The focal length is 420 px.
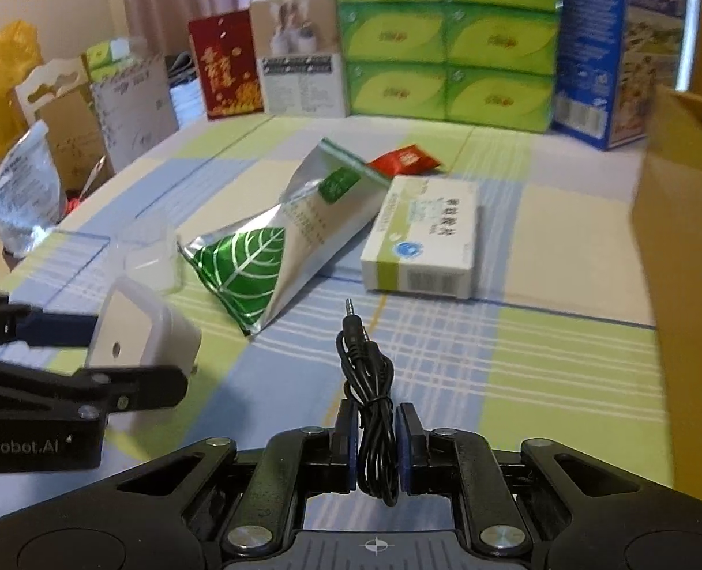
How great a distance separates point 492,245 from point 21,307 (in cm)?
31.2

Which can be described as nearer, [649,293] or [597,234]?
[649,293]

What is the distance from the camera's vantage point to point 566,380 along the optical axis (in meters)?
0.22

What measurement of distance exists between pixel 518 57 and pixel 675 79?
0.930ft

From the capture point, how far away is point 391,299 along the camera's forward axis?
0.935ft

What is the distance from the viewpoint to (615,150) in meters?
0.44

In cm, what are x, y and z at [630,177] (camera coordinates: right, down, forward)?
(30.3, -12.3, 39.1)

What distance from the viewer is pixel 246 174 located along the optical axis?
1.502 feet

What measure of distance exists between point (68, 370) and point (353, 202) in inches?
9.83

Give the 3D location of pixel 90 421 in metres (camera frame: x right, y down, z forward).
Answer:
(-0.078, 0.039, 0.107)

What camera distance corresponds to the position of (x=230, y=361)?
0.839ft

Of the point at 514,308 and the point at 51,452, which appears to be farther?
the point at 514,308

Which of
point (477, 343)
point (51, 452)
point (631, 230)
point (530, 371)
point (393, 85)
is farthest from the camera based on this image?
point (393, 85)

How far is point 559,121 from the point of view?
477 mm

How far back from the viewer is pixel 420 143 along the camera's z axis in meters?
0.48

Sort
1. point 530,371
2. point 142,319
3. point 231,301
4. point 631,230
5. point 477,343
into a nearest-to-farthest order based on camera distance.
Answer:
point 142,319 → point 530,371 → point 477,343 → point 231,301 → point 631,230

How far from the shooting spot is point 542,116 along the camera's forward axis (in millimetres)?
465

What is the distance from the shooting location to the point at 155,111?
4.012 ft

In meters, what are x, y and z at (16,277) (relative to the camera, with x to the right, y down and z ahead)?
(-0.365, -0.014, 0.367)

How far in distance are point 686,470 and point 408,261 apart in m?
0.20

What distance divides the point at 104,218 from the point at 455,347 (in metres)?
0.40

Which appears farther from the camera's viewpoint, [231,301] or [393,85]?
[393,85]

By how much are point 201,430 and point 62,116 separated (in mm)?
1185
